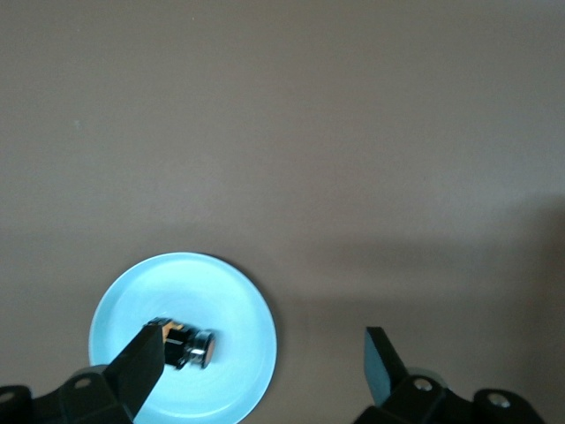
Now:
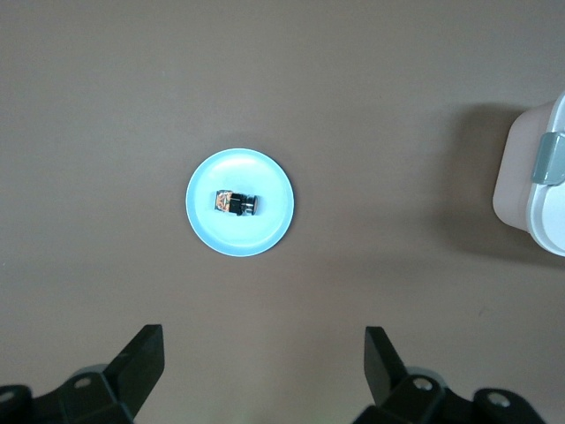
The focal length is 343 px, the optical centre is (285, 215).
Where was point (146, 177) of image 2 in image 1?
[33, 288]
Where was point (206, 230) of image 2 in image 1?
hidden
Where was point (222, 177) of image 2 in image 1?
[158, 296]
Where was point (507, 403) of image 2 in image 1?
on the gripper
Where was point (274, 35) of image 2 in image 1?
[257, 75]
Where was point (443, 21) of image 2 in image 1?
[521, 67]
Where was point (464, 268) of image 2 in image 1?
out of view
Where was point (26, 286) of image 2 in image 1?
out of view
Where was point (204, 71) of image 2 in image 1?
[141, 123]
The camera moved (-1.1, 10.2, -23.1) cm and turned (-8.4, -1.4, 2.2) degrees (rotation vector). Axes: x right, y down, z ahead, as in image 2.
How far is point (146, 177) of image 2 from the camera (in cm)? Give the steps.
In image 1: (33, 288)
Lens distortion: small
With the camera's turn undone = (33, 288) rotated by (8.4, 1.4, -2.2) degrees = (53, 245)
Parallax in x = 53 - 146 = -93 px
Pixels from centre = 53 - 285 = -232 px
Depth = (focal length * move right - pixels from centre * move ahead) / parallax = (343 * (-1.1) - (-232) * (-23.1)) / (-93) = (-377.3 - 5359.2) / (-93) = -5736.5 / (-93) = 61.7 cm
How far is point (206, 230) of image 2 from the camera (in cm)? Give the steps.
In image 1: hidden, so can't triangulate
Depth: about 60.9 cm
